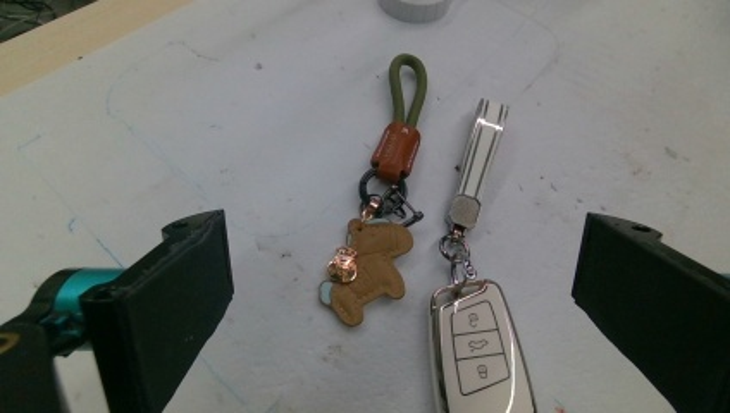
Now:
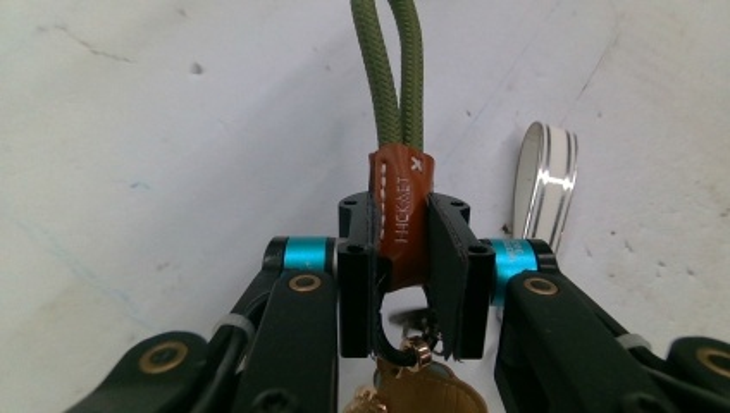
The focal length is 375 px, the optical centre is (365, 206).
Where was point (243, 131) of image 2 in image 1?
[284, 101]
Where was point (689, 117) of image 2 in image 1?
[612, 109]
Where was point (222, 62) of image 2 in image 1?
[275, 63]
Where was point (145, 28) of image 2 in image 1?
[230, 43]
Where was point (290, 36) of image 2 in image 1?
[320, 50]
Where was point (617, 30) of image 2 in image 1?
[558, 52]
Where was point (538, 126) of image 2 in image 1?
[481, 100]
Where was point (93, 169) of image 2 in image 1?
[190, 116]
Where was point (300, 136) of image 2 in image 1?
[320, 106]
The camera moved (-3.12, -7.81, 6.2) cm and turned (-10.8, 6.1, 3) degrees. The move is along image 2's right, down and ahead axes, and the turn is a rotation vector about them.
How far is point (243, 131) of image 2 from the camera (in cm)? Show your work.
Same point in image 1: (284, 101)
Lens distortion: small
Corrected for the turn = (284, 101) rotated by (10.8, -6.1, -3) degrees = (225, 21)
Disparity in y = 21 − 131 = -110 px
Pixels from centre = 21 − 206 = -185 px
Depth = (focal length × move down − pixels from centre × move ahead) / disparity = (375 × (-7.81) − (-185) × 6.2) / (-110) = (-2928.75 − (-1147)) / (-110) = -1781.75 / (-110) = 16.2 cm
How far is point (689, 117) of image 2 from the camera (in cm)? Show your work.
Same point in image 1: (612, 109)
Lens distortion: small
Corrected for the turn = (612, 109) rotated by (10.8, -6.1, -3) degrees = (566, 25)
Disparity in x = 566 − 689 = -123 px
Pixels from centre = 566 − 365 = 201 px
Depth = (focal length × move right − pixels from centre × move ahead) / disparity = (375 × (-3.12) − 201 × 6.2) / (-123) = (-1170 − 1246.2) / (-123) = -2416.2 / (-123) = 19.6 cm
